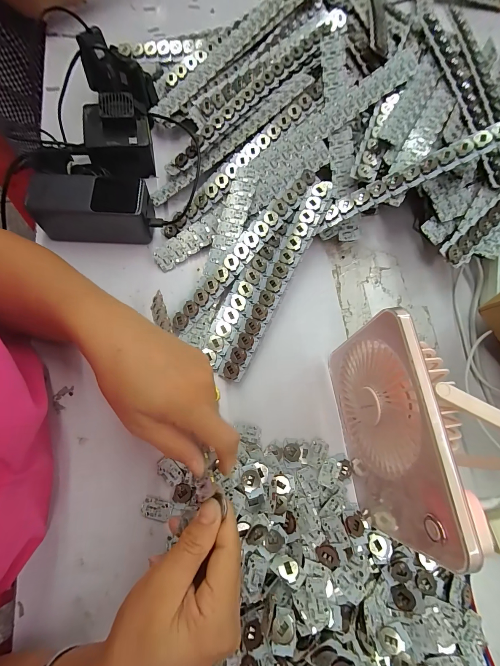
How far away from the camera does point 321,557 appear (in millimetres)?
233

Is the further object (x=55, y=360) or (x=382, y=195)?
(x=382, y=195)

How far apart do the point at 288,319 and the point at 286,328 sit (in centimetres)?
1.0

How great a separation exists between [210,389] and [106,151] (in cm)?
34.5

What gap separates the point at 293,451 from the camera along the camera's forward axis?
0.918 ft

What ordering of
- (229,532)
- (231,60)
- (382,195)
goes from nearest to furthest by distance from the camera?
(229,532) < (382,195) < (231,60)

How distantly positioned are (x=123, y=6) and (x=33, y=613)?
0.863 metres

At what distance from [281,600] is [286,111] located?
54.0 cm

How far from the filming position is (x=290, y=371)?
1.042 ft

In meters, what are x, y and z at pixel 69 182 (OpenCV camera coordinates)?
(-0.208, -0.164, 0.336)

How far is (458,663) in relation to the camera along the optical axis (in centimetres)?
20.9

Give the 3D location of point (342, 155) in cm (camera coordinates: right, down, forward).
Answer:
(11.4, -21.2, 39.2)

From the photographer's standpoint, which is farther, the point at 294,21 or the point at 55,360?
the point at 294,21

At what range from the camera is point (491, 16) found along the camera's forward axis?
59.5 cm

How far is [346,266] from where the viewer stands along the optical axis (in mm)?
381

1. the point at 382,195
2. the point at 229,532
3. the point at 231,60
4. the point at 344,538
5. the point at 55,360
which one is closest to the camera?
the point at 229,532

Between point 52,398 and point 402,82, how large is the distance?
1.829ft

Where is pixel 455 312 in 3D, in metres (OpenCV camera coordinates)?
(0.252, -0.017, 0.364)

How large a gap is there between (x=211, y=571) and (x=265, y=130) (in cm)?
47.0

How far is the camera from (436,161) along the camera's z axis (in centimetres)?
34.4

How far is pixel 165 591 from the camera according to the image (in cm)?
14.7

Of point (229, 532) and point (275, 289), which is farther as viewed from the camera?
point (275, 289)

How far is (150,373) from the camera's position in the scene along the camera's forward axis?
18.5cm
